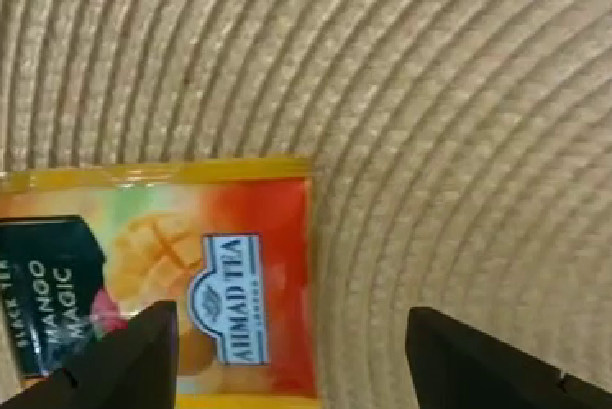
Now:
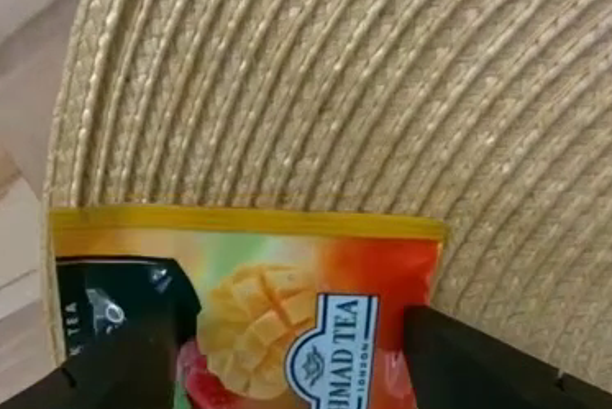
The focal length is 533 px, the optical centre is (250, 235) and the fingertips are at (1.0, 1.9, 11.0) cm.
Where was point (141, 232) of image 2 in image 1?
[48, 194]
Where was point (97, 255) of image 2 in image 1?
[15, 217]
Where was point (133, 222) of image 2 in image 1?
[40, 186]
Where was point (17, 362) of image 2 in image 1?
out of view
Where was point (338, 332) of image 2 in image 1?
[228, 270]
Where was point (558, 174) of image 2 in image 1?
[399, 124]
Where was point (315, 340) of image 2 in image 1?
[208, 280]
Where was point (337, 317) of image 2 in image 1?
[223, 256]
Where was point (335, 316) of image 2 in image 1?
[222, 255]
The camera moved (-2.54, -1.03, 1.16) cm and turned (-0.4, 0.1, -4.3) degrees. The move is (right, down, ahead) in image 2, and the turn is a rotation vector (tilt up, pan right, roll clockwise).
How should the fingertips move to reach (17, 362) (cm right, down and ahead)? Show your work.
In image 1: out of view, so can't triangulate
Estimated depth ≈ 14.1 cm
Right of the camera = (x − centre x) × depth ÷ focal length = (17 − 250) × 14.1 ÷ 533 = -6.2 cm
Down from the camera = (y − centre y) × depth ÷ focal length = (362 − 235) × 14.1 ÷ 533 = 3.4 cm
Offset = (right, down, depth) − fingertips = (-6.2, 3.4, 14.1) − (1.0, 1.9, 11.0) = (-7.2, 1.5, 3.1) cm
Would the fingertips close on that exact spot? no
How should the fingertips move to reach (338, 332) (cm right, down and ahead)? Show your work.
In image 1: (228, 270)
Lens distortion: small
Without the rotation = (228, 270) rotated by (0.4, -0.1, 4.3) degrees = (225, 264)
Disparity in x = 225 − 338 = -113 px
Pixels from centre = 225 − 250 = -25 px
Depth = (focal length × move right − pixels from centre × move ahead) ÷ disparity = (533 × (-2.54) − (-25) × 1.16) ÷ (-113) = (-1353.82 − (-29)) ÷ (-113) = -1324.82 ÷ (-113) = 11.7 cm
Right of the camera = (x − centre x) × depth ÷ focal length = (338 − 250) × 11.7 ÷ 533 = 1.9 cm
Down from the camera = (y − centre y) × depth ÷ focal length = (332 − 235) × 11.7 ÷ 533 = 2.1 cm
Offset = (right, down, depth) − fingertips = (1.9, 2.1, 11.7) − (1.0, 1.9, 11.0) = (0.9, 0.2, 0.7) cm
Would the fingertips close on that exact spot? maybe
